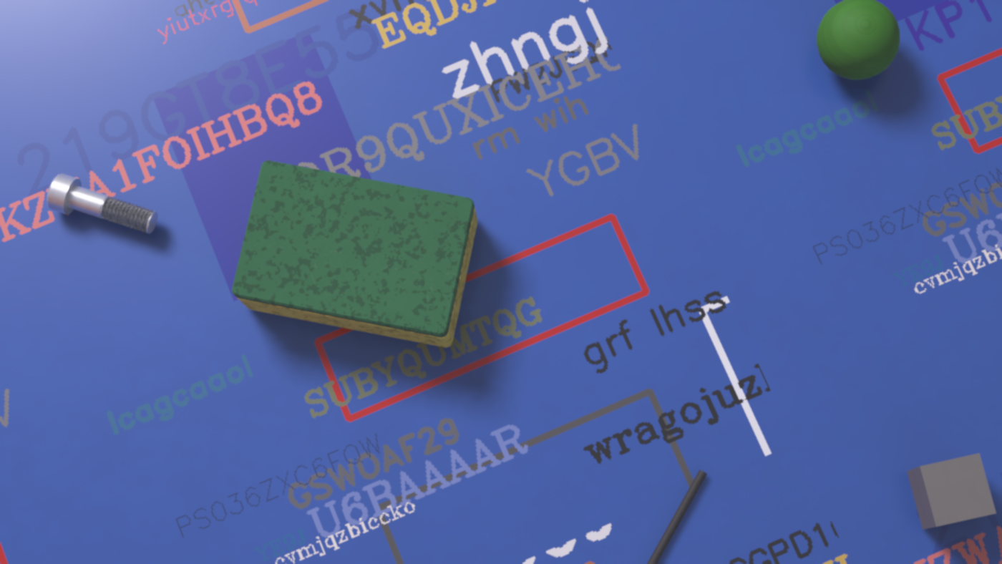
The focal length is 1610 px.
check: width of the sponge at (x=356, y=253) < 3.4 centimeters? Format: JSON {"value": false}
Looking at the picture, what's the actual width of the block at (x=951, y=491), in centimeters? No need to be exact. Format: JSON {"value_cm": 3}
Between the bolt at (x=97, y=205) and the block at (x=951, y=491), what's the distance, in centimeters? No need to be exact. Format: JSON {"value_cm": 43}
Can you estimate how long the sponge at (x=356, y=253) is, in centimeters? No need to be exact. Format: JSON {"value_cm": 11}
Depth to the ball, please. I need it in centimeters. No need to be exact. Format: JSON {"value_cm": 76}
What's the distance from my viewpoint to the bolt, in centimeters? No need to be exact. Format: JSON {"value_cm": 79}
